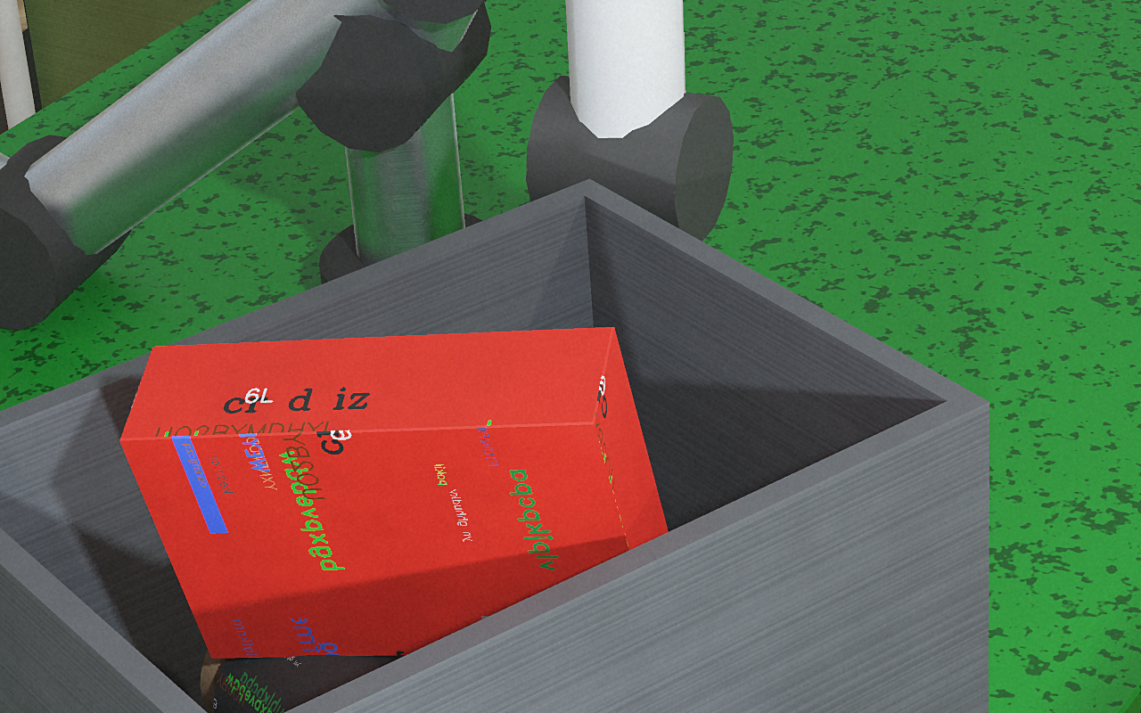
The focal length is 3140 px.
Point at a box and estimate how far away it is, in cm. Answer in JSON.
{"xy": [386, 481], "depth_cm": 134.2}
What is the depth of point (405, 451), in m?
1.327
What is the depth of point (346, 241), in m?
1.972
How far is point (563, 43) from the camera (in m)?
2.292
